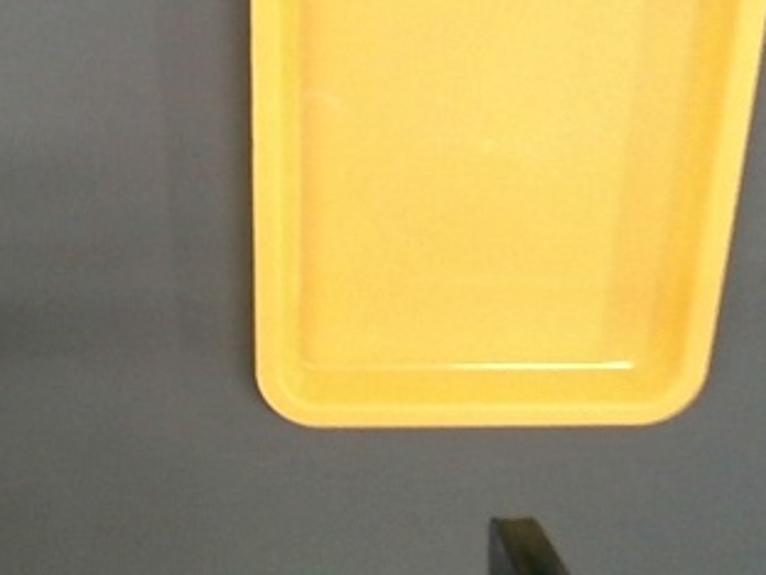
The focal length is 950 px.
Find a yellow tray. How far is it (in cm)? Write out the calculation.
Location: (511, 23)
Edge pixels: (254, 129), (747, 129)
Span in the image = 747 - 254 = 493 px
True span: about 26.4 cm
Depth = focal length * true span / span in the image = 950 * 26.4 / 493 = 50.9 cm
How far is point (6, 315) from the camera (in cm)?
58.4
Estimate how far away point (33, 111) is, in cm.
54.0
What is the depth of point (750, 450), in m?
0.609
